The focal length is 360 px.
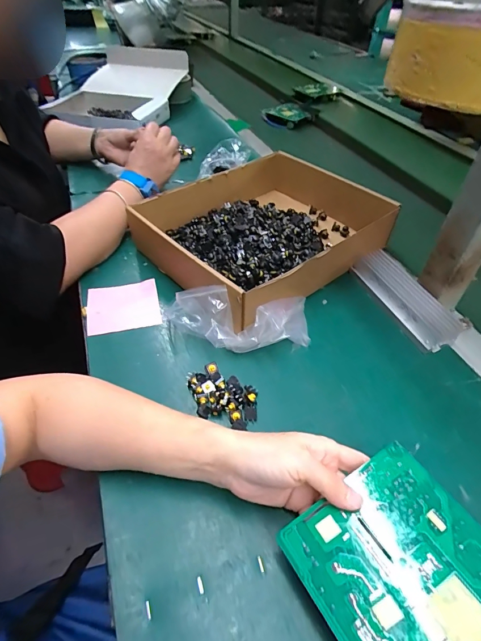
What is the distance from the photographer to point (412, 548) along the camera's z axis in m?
0.24

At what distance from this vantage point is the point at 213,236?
0.51 m

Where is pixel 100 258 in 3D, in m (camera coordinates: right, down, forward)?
(-0.196, -0.086, 0.509)

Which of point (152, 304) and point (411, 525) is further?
point (152, 304)

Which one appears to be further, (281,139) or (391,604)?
(281,139)

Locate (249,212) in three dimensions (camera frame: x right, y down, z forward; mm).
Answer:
(13, -154, 520)

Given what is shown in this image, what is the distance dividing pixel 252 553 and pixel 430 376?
254mm

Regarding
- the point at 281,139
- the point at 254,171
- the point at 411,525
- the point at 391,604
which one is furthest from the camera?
the point at 281,139

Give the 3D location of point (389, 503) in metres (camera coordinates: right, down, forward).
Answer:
(0.104, 0.128, 0.254)

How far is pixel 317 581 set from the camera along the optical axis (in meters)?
0.23

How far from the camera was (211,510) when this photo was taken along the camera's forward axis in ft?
0.97

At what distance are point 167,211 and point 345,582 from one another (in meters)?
0.48

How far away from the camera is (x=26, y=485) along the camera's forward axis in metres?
0.95

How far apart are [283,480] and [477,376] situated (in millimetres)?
268

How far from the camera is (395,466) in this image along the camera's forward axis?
0.878 ft

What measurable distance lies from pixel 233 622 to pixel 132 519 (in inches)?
4.03

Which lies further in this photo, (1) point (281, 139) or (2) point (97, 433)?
(1) point (281, 139)

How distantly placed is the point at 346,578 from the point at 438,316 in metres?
0.28

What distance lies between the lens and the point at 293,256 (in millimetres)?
480

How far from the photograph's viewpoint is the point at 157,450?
0.927ft

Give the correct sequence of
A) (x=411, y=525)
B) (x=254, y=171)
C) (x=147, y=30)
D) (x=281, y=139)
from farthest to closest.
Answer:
(x=147, y=30), (x=281, y=139), (x=254, y=171), (x=411, y=525)

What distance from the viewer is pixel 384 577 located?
230mm

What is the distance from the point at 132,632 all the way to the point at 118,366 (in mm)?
227
